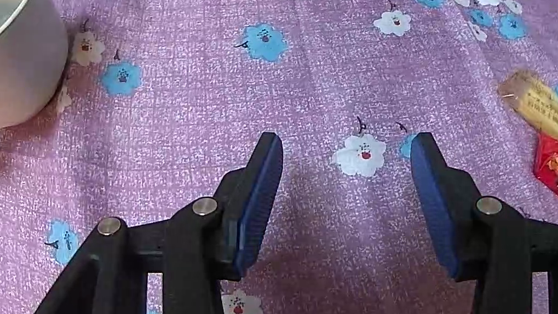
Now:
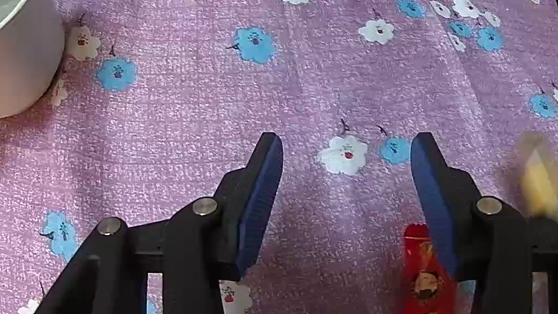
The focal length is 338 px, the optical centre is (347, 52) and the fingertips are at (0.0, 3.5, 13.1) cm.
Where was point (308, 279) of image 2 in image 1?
[323, 289]
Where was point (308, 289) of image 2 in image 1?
[323, 299]
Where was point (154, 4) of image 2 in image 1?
[159, 5]
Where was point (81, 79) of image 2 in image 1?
[85, 85]
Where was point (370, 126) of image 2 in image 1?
[388, 123]
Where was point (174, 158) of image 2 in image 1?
[181, 163]
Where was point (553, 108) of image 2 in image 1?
out of view
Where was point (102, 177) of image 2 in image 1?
[107, 185]
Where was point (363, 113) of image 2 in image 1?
[381, 109]
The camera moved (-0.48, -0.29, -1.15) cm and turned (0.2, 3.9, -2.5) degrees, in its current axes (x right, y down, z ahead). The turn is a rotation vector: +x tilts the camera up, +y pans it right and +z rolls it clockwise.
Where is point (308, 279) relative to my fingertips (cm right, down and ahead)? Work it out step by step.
Match in image 1: (323, 289)
Lens distortion: too large to triangulate
Depth by eye ~ 12.6 cm
Right of the camera ~ -1.8 cm
Down from the camera ~ 10.2 cm
From the fingertips = (right, down, depth) - fingertips = (-1.8, 10.2, 12.6) - (0.0, 3.5, 13.1) = (-1.8, 6.7, -0.5) cm
If I closed now, would that point be between the fingertips? no
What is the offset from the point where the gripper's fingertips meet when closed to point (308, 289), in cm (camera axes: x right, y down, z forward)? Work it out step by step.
Match in image 1: (323, 299)
Lens distortion: large, but it mostly cancels out here
With the camera's turn undone = (323, 299) rotated by (-0.2, -3.9, 2.5) degrees = (289, 301)
Disparity in x = 289 - 308 = -19 px
Pixels from centre = 289 - 347 = -58 px
Depth = (focal length * move right - pixels from centre * move ahead) / disparity = (338 * (-0.48) - (-58) * (-1.15)) / (-19) = (-162.24 - 66.7) / (-19) = -228.94 / (-19) = 12.0 cm
Right of the camera ~ -1.7 cm
Down from the camera ~ 10.3 cm
From the fingertips = (right, down, depth) - fingertips = (-1.7, 10.3, 12.0) - (0.0, 3.5, 13.1) = (-1.7, 6.8, -1.1) cm
If I closed now, would that point be between the fingertips? no
